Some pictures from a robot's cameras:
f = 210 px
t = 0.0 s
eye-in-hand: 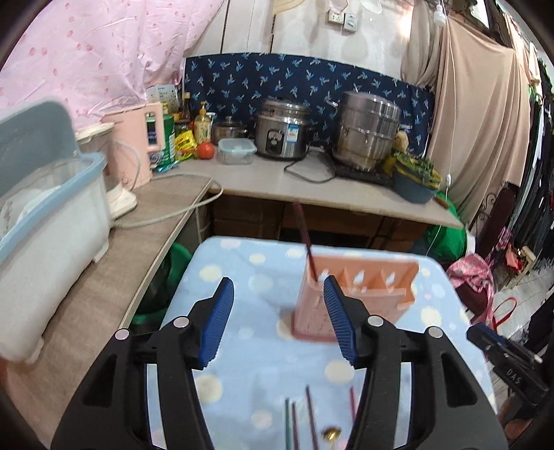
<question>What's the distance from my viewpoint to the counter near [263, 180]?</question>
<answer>approx. 28.6 inches</answer>
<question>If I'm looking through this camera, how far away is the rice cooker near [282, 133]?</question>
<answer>approx. 32.4 inches</answer>
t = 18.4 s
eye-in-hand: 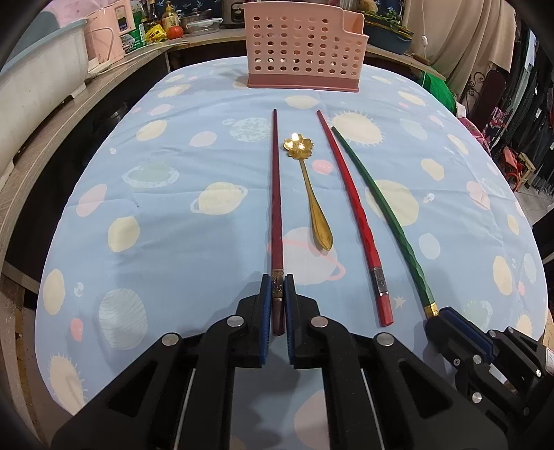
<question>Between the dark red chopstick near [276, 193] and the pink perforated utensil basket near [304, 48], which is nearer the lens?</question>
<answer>the dark red chopstick</answer>
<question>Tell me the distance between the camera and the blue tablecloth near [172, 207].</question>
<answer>approx. 6.3 inches</answer>
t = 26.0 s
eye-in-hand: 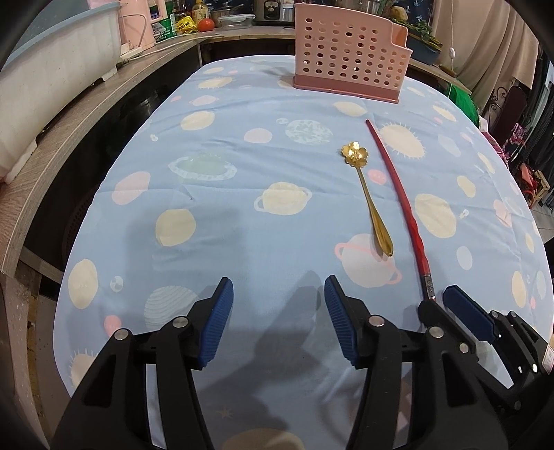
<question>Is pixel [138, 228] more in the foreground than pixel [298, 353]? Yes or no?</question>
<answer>no</answer>
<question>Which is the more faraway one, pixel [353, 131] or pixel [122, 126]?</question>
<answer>pixel [122, 126]</answer>
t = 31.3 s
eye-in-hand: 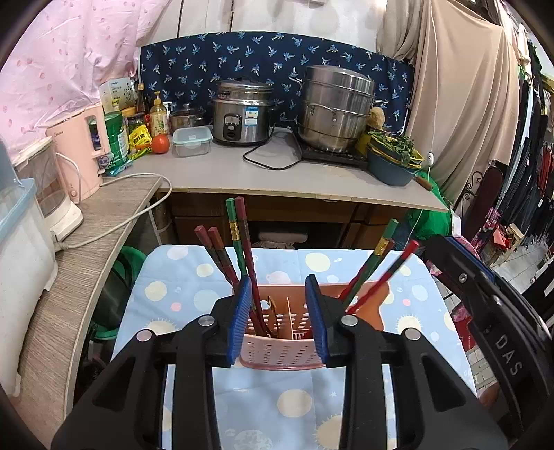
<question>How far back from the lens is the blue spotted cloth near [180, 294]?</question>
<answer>approx. 13.7 inches</answer>
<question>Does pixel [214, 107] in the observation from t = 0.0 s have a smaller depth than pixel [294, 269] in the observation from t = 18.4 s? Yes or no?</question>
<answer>no</answer>
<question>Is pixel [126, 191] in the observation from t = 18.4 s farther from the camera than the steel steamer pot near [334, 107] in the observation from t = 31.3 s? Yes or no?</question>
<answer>no</answer>
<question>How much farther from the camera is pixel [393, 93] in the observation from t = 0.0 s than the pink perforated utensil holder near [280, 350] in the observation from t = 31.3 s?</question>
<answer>27.7 inches</answer>
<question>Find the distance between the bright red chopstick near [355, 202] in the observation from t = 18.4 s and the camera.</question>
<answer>approx. 6.3 inches</answer>
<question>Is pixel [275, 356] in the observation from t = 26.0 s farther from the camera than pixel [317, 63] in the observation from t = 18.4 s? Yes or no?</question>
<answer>no</answer>
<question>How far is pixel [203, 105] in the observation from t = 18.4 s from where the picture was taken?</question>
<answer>approx. 9.8 inches</answer>
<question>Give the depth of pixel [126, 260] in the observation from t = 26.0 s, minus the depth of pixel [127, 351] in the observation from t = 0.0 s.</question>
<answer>3.3 inches</answer>
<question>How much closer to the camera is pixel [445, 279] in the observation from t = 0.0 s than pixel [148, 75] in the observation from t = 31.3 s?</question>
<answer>11.5 inches</answer>
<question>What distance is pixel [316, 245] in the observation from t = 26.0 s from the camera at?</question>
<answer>approx. 5.8 inches</answer>
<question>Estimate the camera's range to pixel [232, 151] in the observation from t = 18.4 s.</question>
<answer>approx. 7.6 inches</answer>
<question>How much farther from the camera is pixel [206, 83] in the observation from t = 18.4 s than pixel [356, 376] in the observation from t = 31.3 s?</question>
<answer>9.9 inches</answer>
